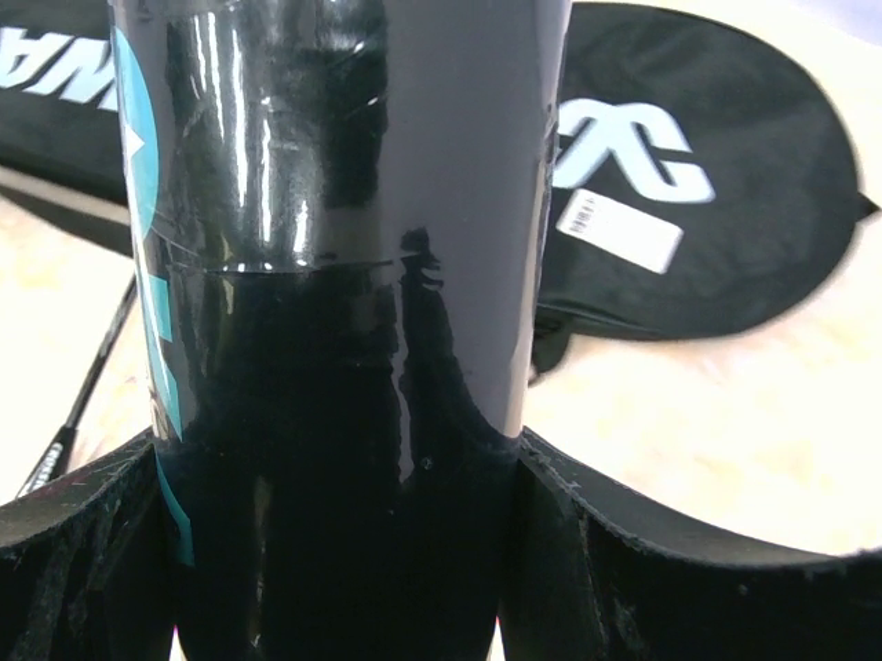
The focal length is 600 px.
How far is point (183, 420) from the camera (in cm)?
8.3
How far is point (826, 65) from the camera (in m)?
0.392
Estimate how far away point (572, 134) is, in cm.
36.4
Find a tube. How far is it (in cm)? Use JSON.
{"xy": [339, 123], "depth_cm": 6.7}
